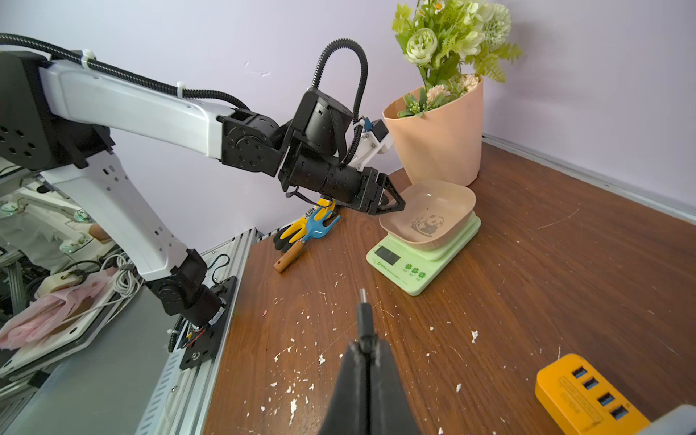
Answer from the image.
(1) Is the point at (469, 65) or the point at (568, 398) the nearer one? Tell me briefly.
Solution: The point at (568, 398).
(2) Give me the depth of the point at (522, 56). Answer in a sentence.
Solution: I'd estimate 46.9 centimeters.
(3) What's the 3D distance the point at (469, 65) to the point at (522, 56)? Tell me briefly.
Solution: approx 11.4 centimeters
